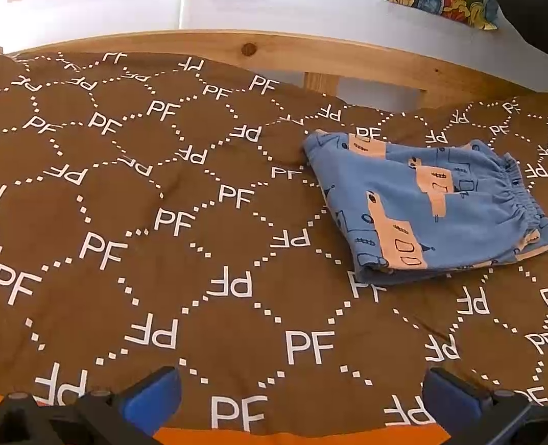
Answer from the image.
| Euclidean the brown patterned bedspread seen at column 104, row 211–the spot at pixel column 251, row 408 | 18.1 cm |
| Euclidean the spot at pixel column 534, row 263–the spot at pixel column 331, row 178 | 21.7 cm |
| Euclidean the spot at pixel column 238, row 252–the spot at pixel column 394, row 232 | 12.3 cm |
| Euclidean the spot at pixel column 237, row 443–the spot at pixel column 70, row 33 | 59.7 cm |
